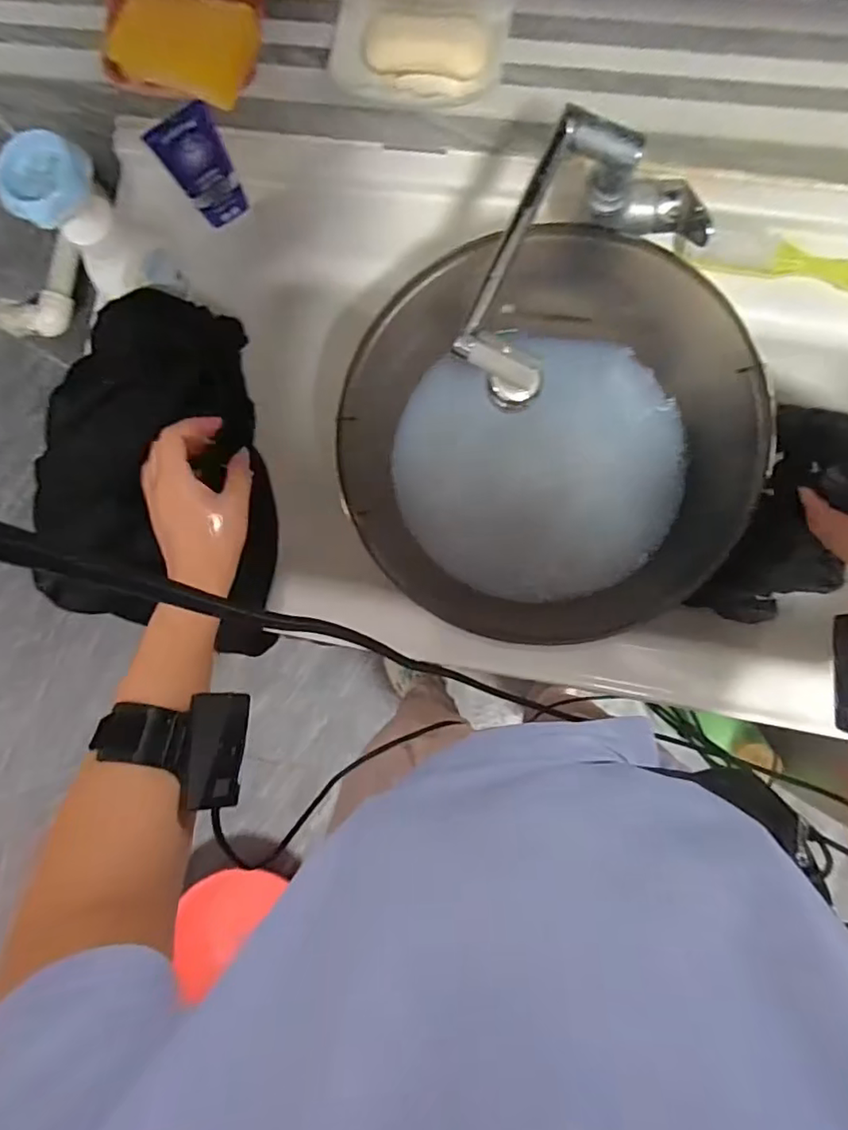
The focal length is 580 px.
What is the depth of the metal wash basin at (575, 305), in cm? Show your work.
Edges: (335, 434), (774, 434)
Physical size ~ 43.1 cm
Size in the image = 774 - 335 = 439 px
Depth = focal length * physical size / size in the image = 580 * 43.1 / 439 = 56.9 cm
